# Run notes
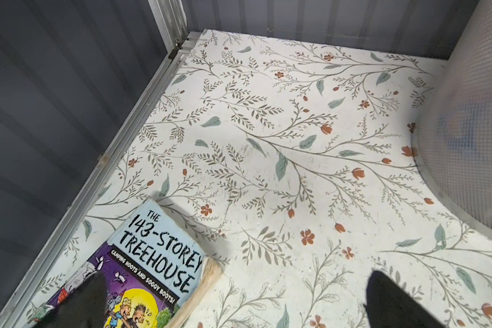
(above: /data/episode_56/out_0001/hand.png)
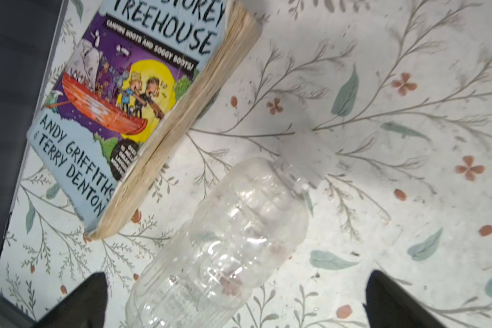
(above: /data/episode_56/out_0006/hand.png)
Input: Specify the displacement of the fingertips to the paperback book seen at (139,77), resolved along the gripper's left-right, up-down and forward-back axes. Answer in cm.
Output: left by 7.2; up by 3.5; forward by 14.3
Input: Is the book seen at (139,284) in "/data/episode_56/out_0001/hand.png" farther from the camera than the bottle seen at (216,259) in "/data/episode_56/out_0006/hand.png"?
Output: Yes.
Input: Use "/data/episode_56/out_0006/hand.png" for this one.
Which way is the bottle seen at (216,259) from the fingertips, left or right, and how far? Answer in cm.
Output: left by 0.9
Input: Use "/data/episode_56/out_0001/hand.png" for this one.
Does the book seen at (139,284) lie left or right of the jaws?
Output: left
